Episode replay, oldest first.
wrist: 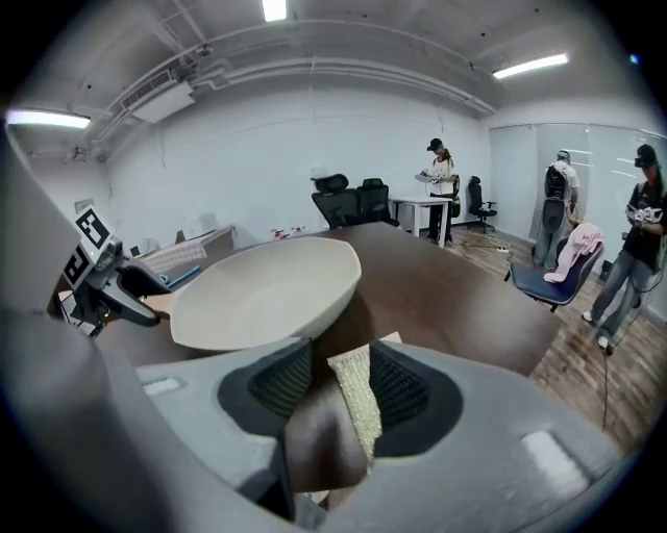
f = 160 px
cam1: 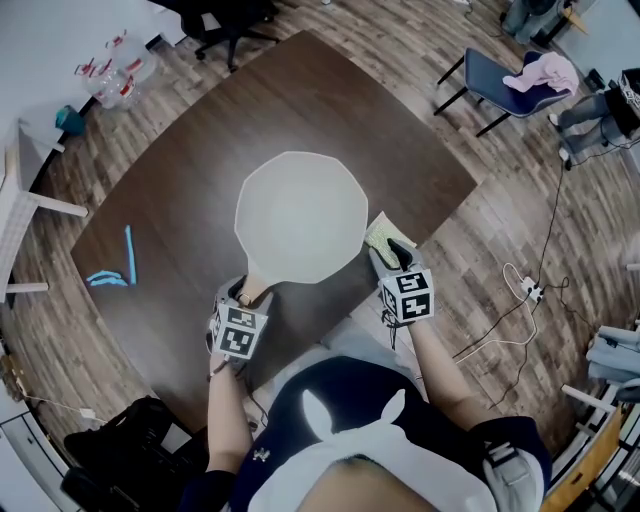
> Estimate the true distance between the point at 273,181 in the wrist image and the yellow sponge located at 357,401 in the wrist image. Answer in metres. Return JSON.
{"estimate_m": 2.74}
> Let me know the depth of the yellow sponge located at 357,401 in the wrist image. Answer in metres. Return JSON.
{"estimate_m": 0.13}
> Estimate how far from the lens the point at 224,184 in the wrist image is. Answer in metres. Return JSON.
{"estimate_m": 2.08}
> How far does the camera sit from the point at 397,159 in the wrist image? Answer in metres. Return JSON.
{"estimate_m": 2.53}
